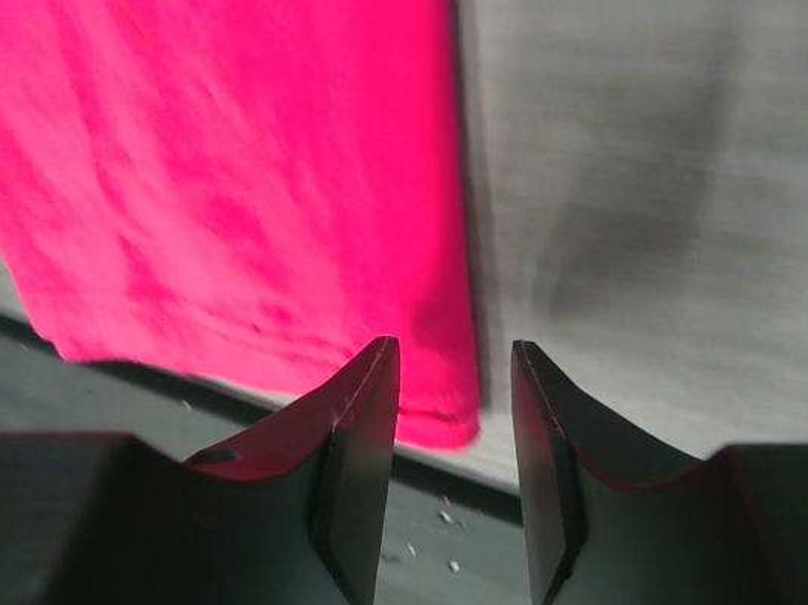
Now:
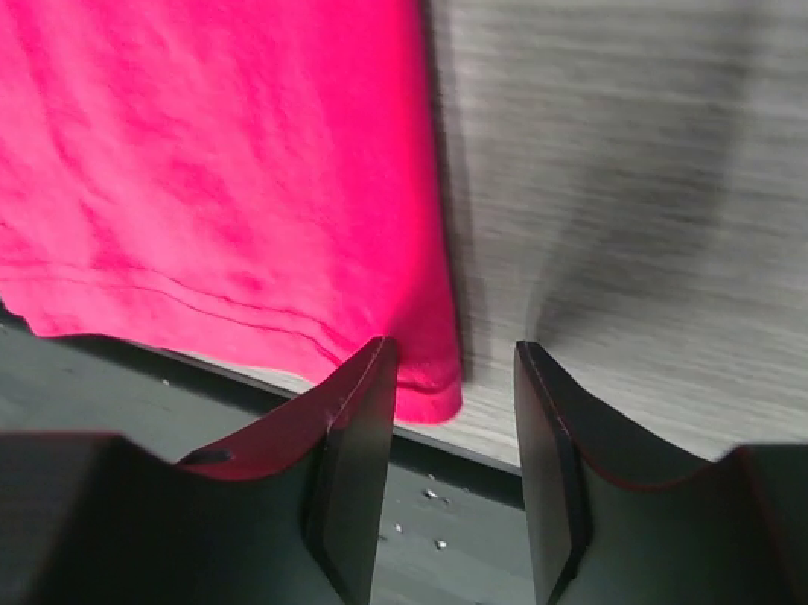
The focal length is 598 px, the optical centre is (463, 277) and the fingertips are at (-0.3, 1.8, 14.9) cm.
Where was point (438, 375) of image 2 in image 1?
[458, 403]
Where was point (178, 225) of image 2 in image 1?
[213, 259]
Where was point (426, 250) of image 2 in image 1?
[450, 285]
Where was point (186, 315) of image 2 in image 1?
[215, 343]
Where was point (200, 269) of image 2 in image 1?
[231, 300]
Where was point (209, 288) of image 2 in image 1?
[240, 318]
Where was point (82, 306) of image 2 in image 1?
[111, 332]
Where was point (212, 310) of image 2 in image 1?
[241, 339]
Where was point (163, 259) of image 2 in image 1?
[196, 290]
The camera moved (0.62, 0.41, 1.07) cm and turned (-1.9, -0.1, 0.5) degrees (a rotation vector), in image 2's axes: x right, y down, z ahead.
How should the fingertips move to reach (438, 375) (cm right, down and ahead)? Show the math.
In image 1: (458, 403)
Lens distortion: small
Corrected for the turn = (458, 403) rotated by (1.9, 0.1, -0.5) degrees = (460, 382)
Disparity in x = 460 − 438 = 22 px
Pixels from centre = 460 − 463 = -3 px
Depth = (focal length × move right − pixels from centre × move ahead) ÷ disparity = (598 × 0.62 − (-3) × 1.07) ÷ 22 = (370.76 − (-3.21)) ÷ 22 = 373.97 ÷ 22 = 17.0 cm
Right of the camera = (x − centre x) × depth ÷ focal length = (438 − 463) × 17.0 ÷ 598 = -0.7 cm
Down from the camera = (y − centre y) × depth ÷ focal length = (375 − 277) × 17.0 ÷ 598 = 2.8 cm
From the fingertips = (right, down, depth) − fingertips = (-0.7, 2.8, 17.0) − (-0.3, 1.8, 14.9) = (-0.4, 1.0, 2.1) cm
Would closing now pinch that exact spot? no
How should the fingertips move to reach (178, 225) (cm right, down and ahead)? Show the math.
In image 1: (213, 259)
Lens distortion: small
Corrected for the turn = (213, 259) rotated by (1.9, 0.1, -0.5) degrees = (214, 241)
Disparity in x = 214 − 178 = 36 px
Pixels from centre = 214 − 463 = -249 px
Depth = (focal length × move right − pixels from centre × move ahead) ÷ disparity = (598 × 0.62 − (-249) × 1.07) ÷ 36 = (370.76 − (-266.43)) ÷ 36 = 637.19 ÷ 36 = 17.7 cm
Right of the camera = (x − centre x) × depth ÷ focal length = (178 − 463) × 17.7 ÷ 598 = -8.4 cm
Down from the camera = (y − centre y) × depth ÷ focal length = (225 − 277) × 17.7 ÷ 598 = -1.5 cm
From the fingertips = (right, down, depth) − fingertips = (-8.4, -1.5, 17.7) − (-0.3, 1.8, 14.9) = (-8.1, -3.3, 2.8) cm
Would closing now pinch that exact spot? no
